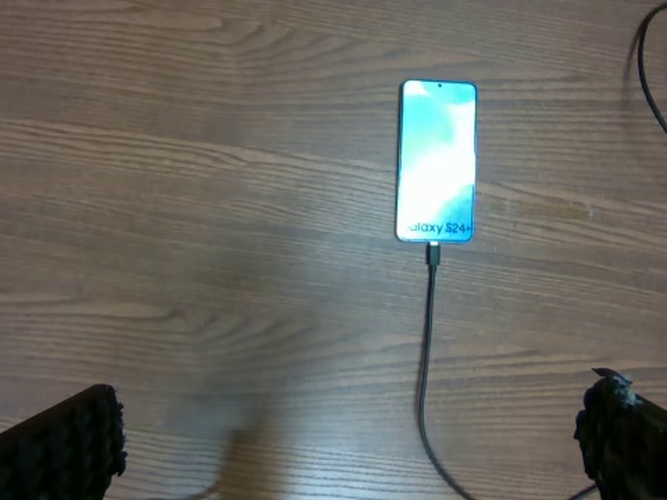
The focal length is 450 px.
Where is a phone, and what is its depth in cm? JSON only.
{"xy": [438, 103], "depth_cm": 44.0}
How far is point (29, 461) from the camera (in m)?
0.067
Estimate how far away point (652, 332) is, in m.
0.464
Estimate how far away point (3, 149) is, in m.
0.421
